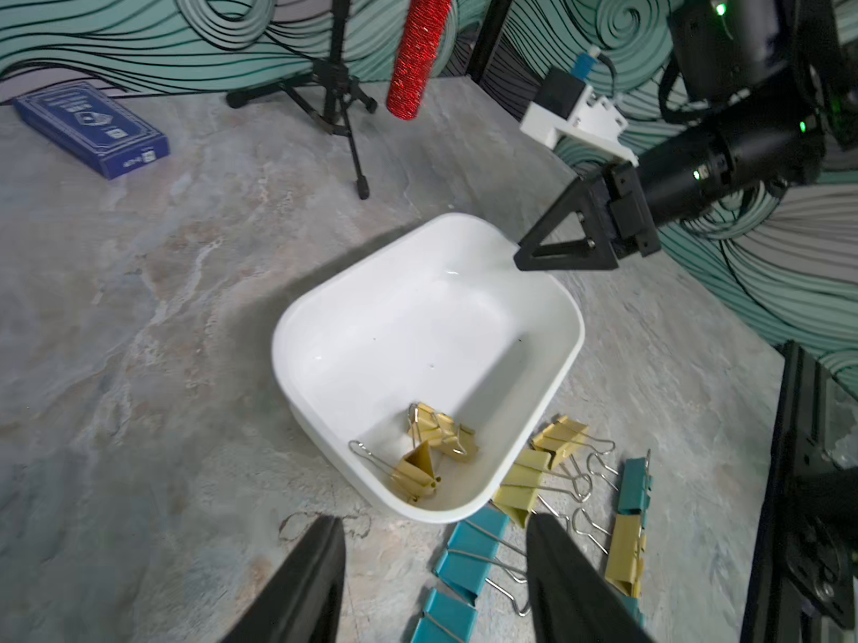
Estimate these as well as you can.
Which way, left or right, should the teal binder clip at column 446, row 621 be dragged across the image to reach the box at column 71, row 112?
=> left
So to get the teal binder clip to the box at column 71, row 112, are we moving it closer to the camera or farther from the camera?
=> farther
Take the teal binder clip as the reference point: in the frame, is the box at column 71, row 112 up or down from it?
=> up
